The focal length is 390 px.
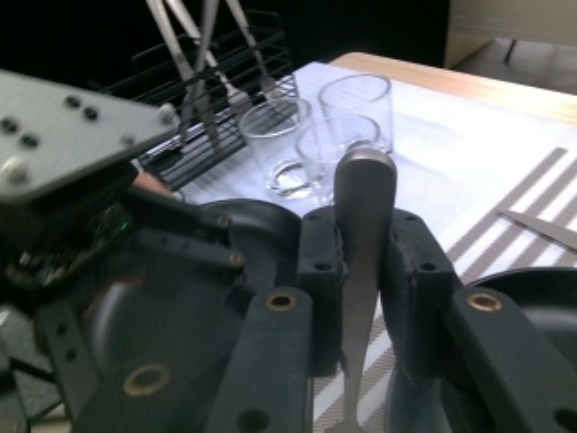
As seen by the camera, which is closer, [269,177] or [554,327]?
[554,327]

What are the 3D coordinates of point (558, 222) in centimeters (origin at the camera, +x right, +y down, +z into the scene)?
(22.3, 0.5, 30.3)

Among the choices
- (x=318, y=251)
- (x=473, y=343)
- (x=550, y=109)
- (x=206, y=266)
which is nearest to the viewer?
(x=473, y=343)

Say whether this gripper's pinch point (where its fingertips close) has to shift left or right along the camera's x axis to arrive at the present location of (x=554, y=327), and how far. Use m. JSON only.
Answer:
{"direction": "right", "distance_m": 0.151}

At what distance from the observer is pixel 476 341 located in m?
0.058

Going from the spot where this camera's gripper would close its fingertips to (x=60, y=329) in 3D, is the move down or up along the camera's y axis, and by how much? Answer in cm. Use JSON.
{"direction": "down", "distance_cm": 3.4}

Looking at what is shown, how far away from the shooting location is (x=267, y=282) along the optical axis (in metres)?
0.320

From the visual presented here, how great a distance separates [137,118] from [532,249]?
0.959 ft

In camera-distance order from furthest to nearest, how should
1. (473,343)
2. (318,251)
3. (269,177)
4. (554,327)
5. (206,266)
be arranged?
(269,177)
(554,327)
(206,266)
(318,251)
(473,343)

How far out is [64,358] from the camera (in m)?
0.138

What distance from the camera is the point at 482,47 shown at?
77.81 inches

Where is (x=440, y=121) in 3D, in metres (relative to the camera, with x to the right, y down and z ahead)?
(0.183, -0.114, 0.454)

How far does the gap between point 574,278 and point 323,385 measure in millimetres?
180

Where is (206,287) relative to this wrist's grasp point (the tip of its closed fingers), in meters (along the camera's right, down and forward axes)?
(-0.056, 0.027, 0.074)

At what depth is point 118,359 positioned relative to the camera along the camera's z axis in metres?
0.307

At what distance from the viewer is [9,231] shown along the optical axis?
14.1 centimetres

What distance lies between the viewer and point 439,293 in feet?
0.240

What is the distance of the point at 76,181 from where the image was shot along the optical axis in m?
0.143

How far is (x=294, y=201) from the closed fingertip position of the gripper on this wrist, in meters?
0.305

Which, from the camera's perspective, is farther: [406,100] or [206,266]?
[406,100]

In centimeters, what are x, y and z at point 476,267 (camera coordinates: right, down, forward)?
(14.8, 4.0, 29.5)

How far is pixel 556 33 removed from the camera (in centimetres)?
134.7

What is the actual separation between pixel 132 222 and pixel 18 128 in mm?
61

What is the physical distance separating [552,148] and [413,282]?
0.388 m

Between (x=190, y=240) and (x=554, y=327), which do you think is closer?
(x=190, y=240)

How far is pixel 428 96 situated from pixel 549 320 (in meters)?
0.349

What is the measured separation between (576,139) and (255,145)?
0.322 m
